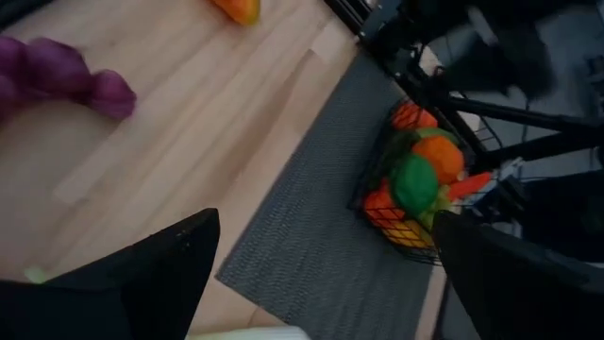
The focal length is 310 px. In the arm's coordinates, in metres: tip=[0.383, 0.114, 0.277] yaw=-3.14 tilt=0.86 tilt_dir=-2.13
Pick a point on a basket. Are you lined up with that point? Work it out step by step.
Basket: at (414, 189)
Going straight down, the gripper lands at: (180, 265)
Gap right in the image ≈ 0.258 m
Gap up in the image ≈ 0.098 m
Image right, in the arm's axes = (cos(yaw), sin(yaw)) = (cos(-3.14), sin(-3.14)) = (-1.000, -0.002)
Image up, in the arm's axes = (-sin(yaw), cos(yaw)) = (0.002, -1.000)
Move = gap right × image right + gap up × image up = 0.258 × (-1.000, -0.002) + 0.098 × (0.002, -1.000) = (-0.258, -0.099) m
Goal = tip + move = (0.383, 0.114) + (-0.258, -0.099) = (0.125, 0.015) m
Distance to move = √((-0.258)² + (-0.099)²) = 0.276 m
Lined up (within 0.02 m)? 0.276 ≥ 0.02, so no
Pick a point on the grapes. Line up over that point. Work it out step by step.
Grapes: at (57, 76)
Going straight down, the gripper lands at: (180, 265)
Gap right in the image ≈ -0.137 m
Gap up in the image ≈ 0.150 m
Image right, in the arm's axes = (cos(yaw), sin(yaw)) = (cos(-3.14), sin(-3.14)) = (-1.000, -0.002)
Image up, in the arm's axes = (-sin(yaw), cos(yaw)) = (0.002, -1.000)
Move = gap right × image right + gap up × image up = -0.137 × (-1.000, -0.002) + 0.150 × (0.002, -1.000) = (0.137, -0.150) m
Goal = tip + move = (0.383, 0.114) + (0.137, -0.150) = (0.520, -0.036) m
Distance to move = √(0.137² + (-0.150)²) = 0.203 m
Lined up to begin with (within 0.02 m)? 0.203 ≥ 0.02, so no
